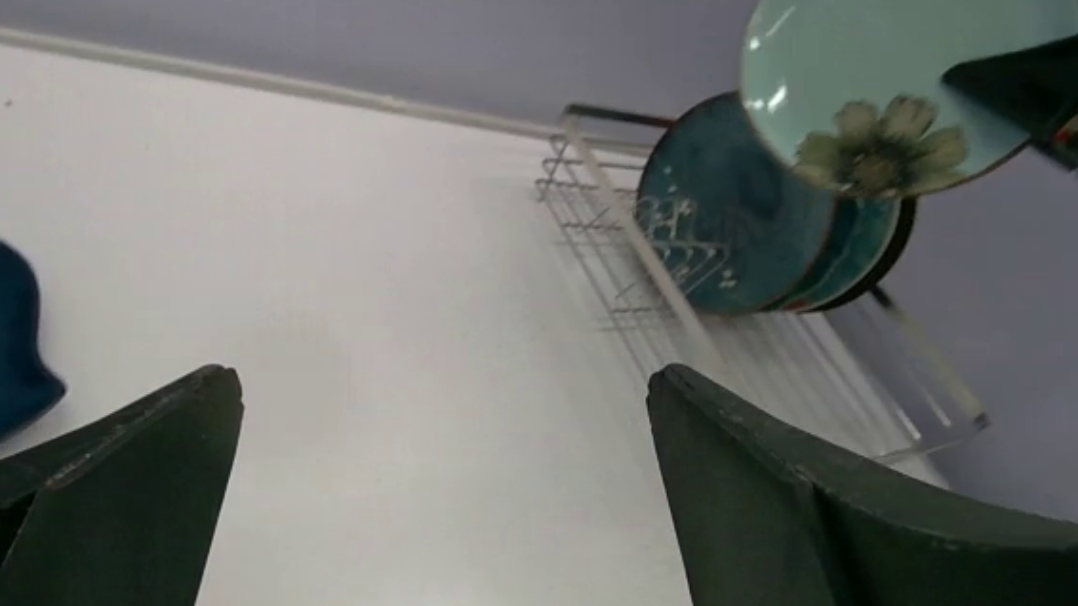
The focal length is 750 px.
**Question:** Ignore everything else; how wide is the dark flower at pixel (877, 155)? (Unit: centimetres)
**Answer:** 5.2 centimetres, roughly.

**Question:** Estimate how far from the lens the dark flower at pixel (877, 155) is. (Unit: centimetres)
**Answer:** Its depth is about 49.2 centimetres.

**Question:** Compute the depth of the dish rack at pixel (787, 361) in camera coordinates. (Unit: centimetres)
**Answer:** The camera is 79.4 centimetres from the dish rack at pixel (787, 361).

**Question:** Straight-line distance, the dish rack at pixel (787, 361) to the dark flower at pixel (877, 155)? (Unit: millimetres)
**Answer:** Somewhere around 351 millimetres.

